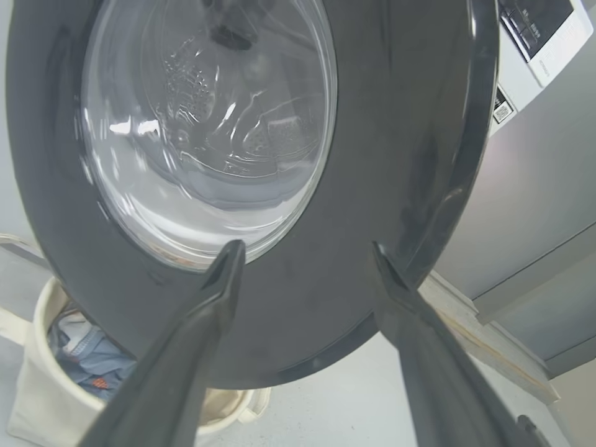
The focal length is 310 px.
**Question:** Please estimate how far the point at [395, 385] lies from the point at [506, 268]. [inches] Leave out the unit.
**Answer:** 44.4

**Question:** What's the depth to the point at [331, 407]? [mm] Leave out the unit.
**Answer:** 820

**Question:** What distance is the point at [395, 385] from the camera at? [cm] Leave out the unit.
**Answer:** 104.8

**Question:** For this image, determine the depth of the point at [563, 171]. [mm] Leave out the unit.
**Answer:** 1353

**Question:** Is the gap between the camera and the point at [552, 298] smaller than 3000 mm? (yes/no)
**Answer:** yes

